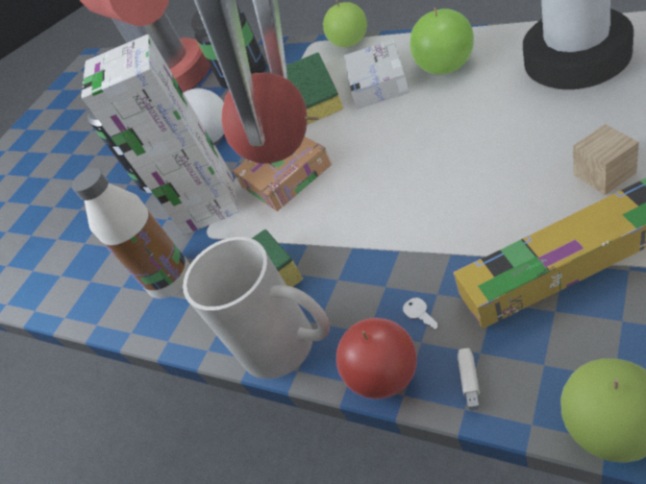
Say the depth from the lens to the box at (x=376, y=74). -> 75.7 centimeters.
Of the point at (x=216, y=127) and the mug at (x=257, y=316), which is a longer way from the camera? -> The point at (x=216, y=127).
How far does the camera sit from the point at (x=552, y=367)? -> 48.0 centimeters.
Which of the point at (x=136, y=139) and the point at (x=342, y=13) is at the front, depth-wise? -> The point at (x=136, y=139).
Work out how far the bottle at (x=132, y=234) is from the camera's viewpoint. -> 59.9 centimeters.
